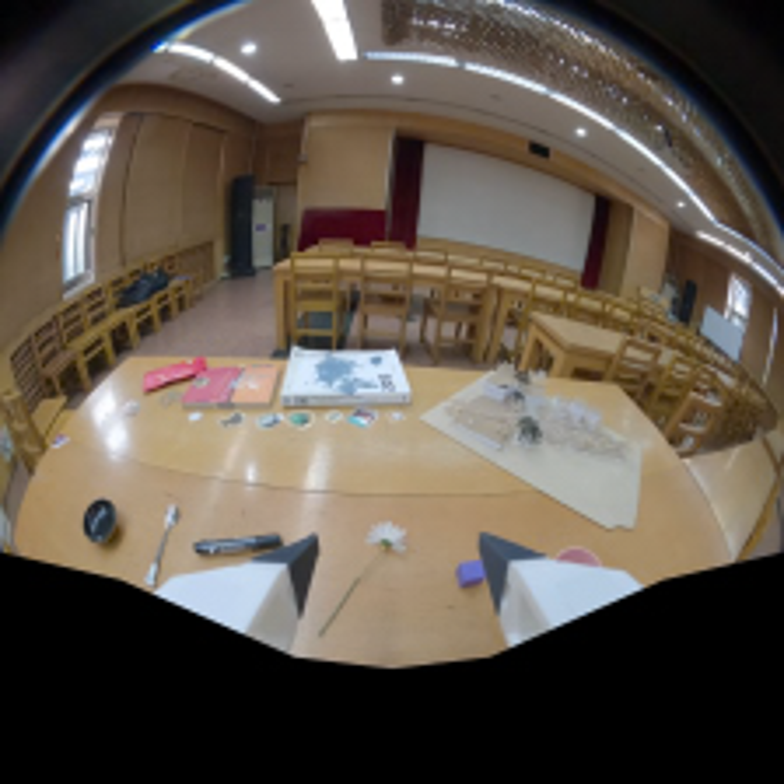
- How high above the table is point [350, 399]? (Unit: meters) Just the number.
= 0.018
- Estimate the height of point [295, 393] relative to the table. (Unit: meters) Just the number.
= 0.032
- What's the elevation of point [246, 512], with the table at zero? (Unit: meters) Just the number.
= 0.000
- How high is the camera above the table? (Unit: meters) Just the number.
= 0.393
